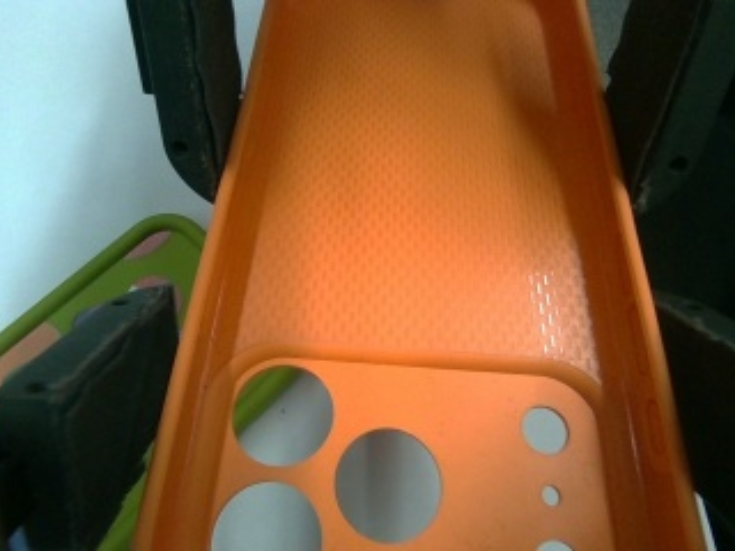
Query: Pixel (31,127) farther than pixel (504,469) by? (Unit: inches)
Result: 4.4
Query: Give the 3D distance separating pixel (398,336) and pixel (31,127). (Unit: inches)
Result: 7.3
Query: What distance separates pixel (398,336) from the camera? (Unit: inches)
Result: 3.7
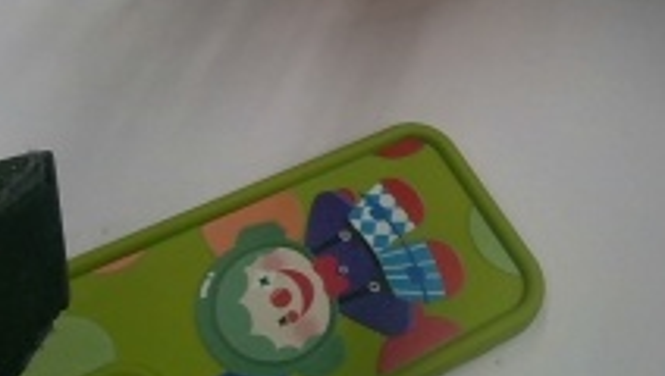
Query: Give the 3D distance separating the green clown case seen at (277,327) and pixel (233,167). (Unit: inches)
Result: 2.4
Query: What distance separates the green clown case seen at (277,327) from the camera? (Unit: inches)
Result: 7.6
